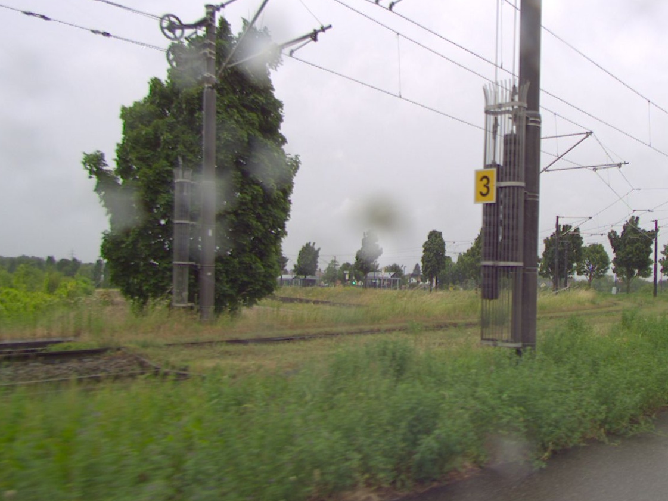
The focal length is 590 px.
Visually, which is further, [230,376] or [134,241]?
[134,241]

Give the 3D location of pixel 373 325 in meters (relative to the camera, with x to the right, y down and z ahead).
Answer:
(0.97, 1.74, 14.15)

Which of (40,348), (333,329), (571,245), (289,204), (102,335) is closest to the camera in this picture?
(40,348)

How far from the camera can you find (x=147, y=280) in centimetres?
1816

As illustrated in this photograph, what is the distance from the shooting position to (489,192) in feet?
22.8

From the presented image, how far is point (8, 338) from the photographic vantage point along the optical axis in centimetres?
1179

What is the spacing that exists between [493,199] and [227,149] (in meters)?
12.5

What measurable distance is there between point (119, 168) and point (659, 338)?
16520 mm

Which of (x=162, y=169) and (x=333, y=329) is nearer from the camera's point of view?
(x=333, y=329)

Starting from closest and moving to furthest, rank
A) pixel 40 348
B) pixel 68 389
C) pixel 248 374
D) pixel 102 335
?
pixel 248 374
pixel 68 389
pixel 40 348
pixel 102 335

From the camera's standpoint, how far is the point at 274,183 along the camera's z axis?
62.5 ft

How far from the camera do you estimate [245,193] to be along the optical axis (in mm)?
18651

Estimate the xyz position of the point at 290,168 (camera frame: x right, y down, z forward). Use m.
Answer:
(-1.46, -2.73, 21.10)

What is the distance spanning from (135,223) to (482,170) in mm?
13402

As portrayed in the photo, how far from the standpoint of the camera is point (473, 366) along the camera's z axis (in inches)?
254

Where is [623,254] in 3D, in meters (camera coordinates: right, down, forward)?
(32.45, 0.32, 63.13)

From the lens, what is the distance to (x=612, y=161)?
22515mm

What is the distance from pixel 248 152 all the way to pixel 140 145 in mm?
3151

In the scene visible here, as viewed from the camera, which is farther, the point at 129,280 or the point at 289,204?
the point at 289,204

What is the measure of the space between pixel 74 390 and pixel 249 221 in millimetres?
11223

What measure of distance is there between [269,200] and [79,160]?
561 centimetres

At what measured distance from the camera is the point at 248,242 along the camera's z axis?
2093cm

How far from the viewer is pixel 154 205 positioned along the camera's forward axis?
58.8 ft
